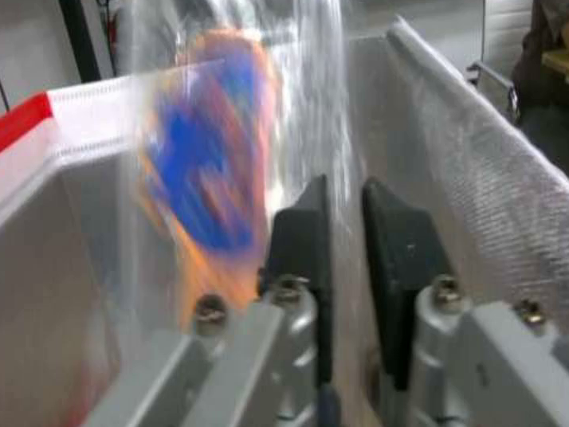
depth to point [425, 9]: 2335 mm
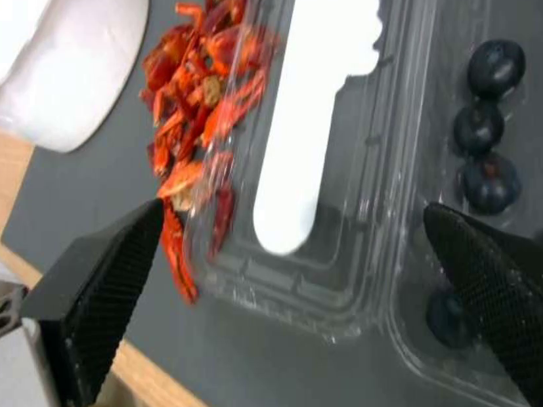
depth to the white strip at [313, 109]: 173 mm
